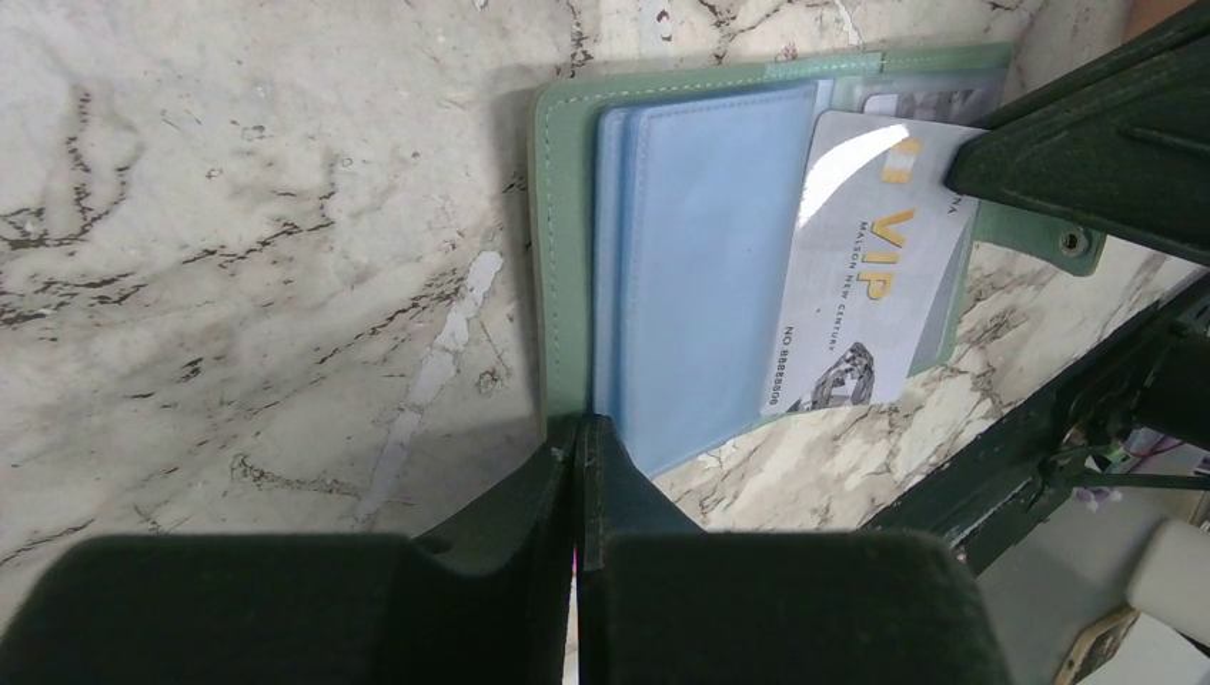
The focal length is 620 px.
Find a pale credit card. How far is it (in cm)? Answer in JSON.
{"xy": [879, 224], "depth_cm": 16.9}
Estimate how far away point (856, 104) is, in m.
0.15
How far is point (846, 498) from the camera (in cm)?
24.8
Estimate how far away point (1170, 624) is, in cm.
59.7
